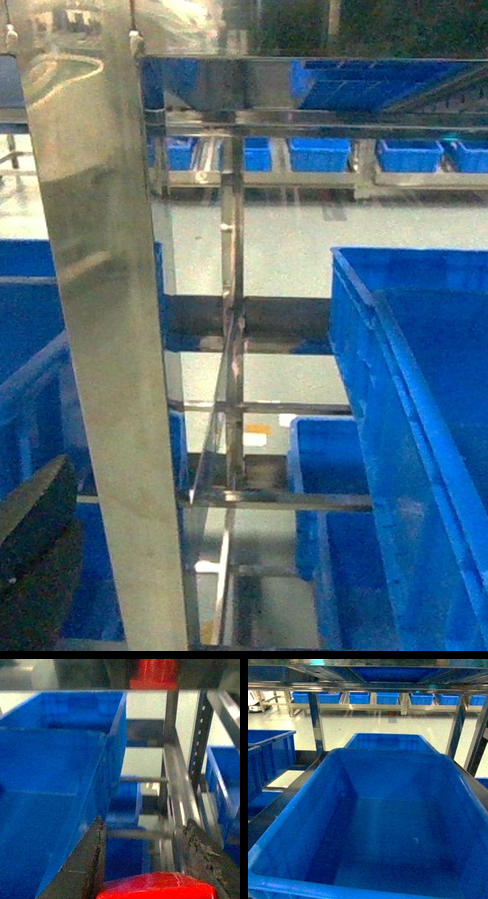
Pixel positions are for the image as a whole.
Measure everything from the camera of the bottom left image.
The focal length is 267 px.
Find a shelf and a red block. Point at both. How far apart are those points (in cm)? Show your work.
Shelf: pixel (171, 765), depth ≈ 76.8 cm
Red block: pixel (154, 897), depth ≈ 6.8 cm
Gap in the image plane ≈ 14.6 cm
Depth gap = 76.8 - 6.8 = 70.0 cm
Distance = sqrt(gap in the image plane^2 + depth gap^2) = sqrt(14.6^2 + 70.0^2) = 71.5 cm
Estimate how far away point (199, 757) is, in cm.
100.1
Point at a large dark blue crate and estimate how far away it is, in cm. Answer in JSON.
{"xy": [16, 799], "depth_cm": 61.3}
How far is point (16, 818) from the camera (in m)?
0.567
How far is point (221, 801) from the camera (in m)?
0.954
